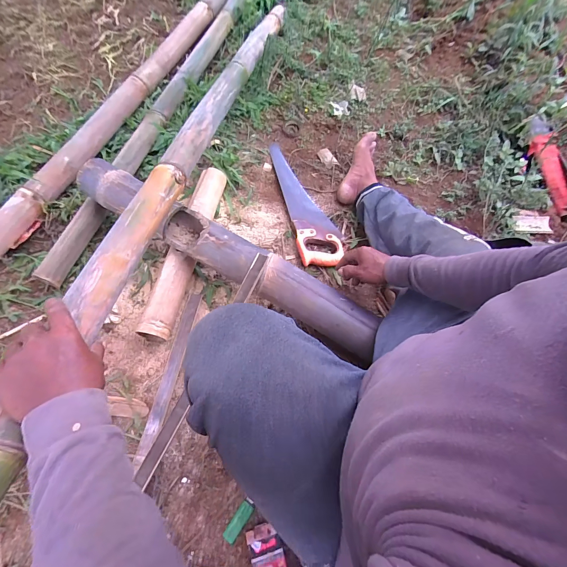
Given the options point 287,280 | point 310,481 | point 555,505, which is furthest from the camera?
point 287,280

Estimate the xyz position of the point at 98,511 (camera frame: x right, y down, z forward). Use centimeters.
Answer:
(-14.2, 17.5, 24.1)

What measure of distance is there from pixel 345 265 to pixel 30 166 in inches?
36.98

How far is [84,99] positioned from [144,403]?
1.028m

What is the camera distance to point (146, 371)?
70.5 cm

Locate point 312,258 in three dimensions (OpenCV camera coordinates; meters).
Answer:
(0.076, -0.065, 0.814)

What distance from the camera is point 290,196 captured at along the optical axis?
901mm

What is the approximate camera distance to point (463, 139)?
100.1 centimetres

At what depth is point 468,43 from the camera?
117.6 centimetres

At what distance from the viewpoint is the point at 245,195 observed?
93.0 cm

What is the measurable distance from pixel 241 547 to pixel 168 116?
114.7 cm

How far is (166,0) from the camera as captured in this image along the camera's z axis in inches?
52.94

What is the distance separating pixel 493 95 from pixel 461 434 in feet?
3.995

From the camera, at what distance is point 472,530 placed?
0.124m

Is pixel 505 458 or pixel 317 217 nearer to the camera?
pixel 505 458

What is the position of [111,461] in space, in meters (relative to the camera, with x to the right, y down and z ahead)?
(-0.154, 0.160, 0.282)

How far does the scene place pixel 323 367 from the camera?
1.184ft

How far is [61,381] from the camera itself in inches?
12.72

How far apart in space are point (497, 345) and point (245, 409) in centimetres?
21.3

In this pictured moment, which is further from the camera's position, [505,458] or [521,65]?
[521,65]

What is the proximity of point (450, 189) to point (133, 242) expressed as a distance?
36.00 inches

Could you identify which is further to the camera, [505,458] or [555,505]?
[505,458]

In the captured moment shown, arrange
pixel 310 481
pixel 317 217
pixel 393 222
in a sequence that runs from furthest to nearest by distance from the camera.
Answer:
1. pixel 317 217
2. pixel 393 222
3. pixel 310 481
